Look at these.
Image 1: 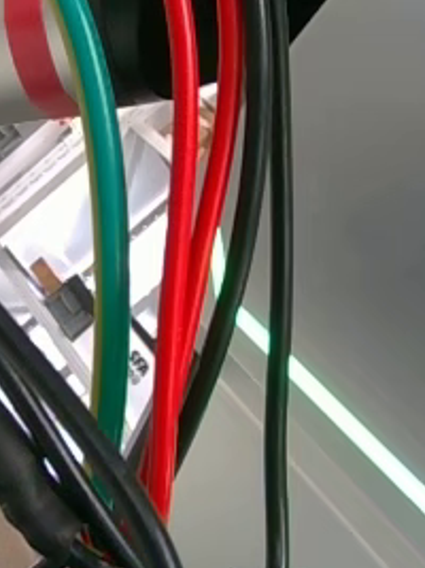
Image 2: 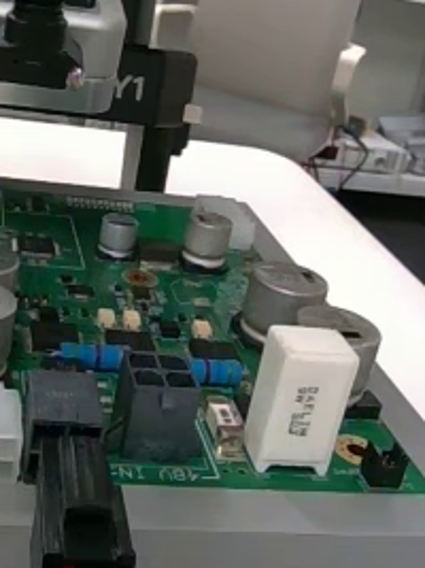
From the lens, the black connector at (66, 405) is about 14.1 cm away.
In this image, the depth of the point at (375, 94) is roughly 343.3 cm.
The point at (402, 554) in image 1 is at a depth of 17.3 cm.
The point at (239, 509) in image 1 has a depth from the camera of 21.4 cm.
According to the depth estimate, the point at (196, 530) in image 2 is 13.6 cm from the camera.
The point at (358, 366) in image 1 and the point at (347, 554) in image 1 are 3.9 cm apart.
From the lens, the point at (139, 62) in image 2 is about 23.5 cm away.
